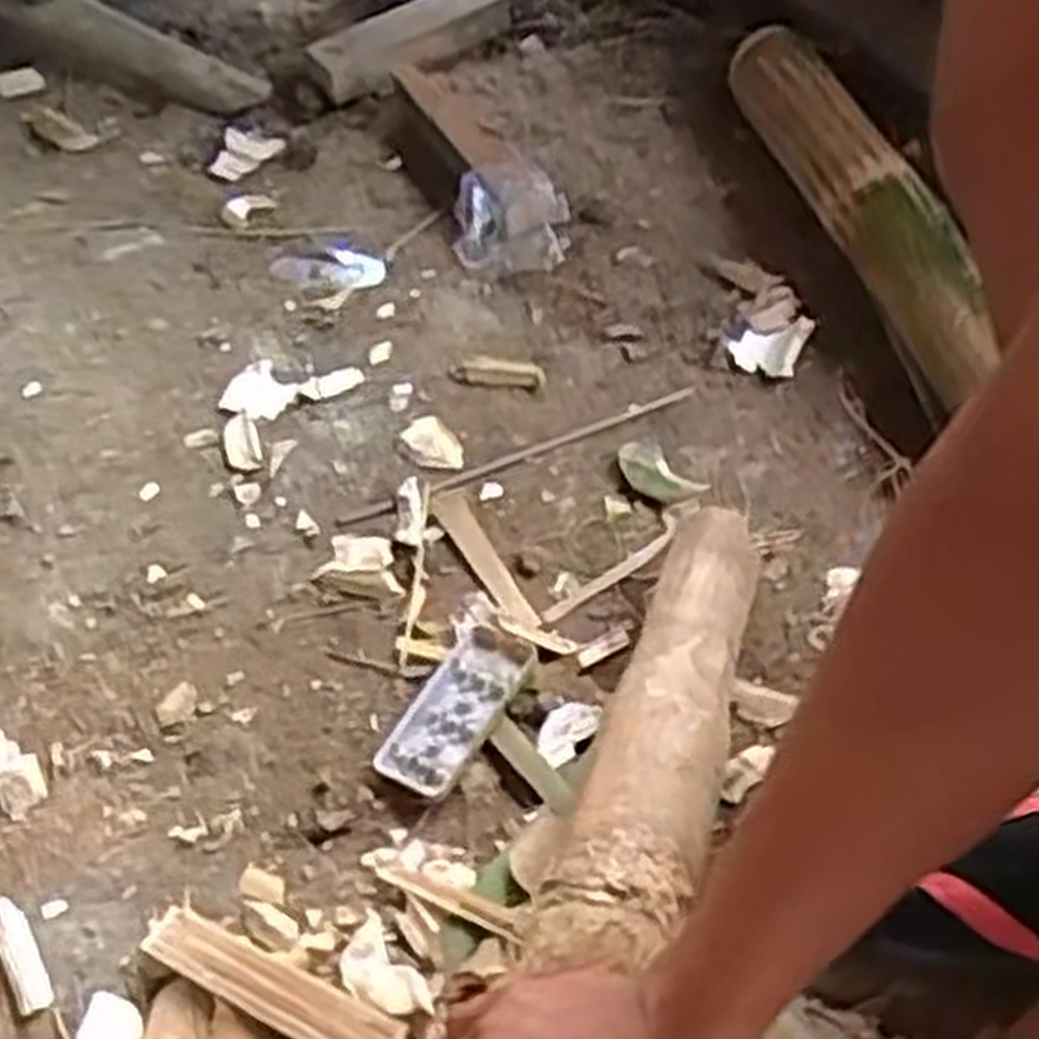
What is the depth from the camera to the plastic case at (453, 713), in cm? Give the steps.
Opposite edges: (516, 641), (410, 795)
Real span across the view ≈ 10.4 cm
Apparent span = √((516 − 410)² + (795 − 641)²) = 187 px
Focal length ≈ 1240 px
Distance from the camera = focal length × real span ÷ apparent span = 1240 × 10.4 ÷ 187 = 69.0 cm
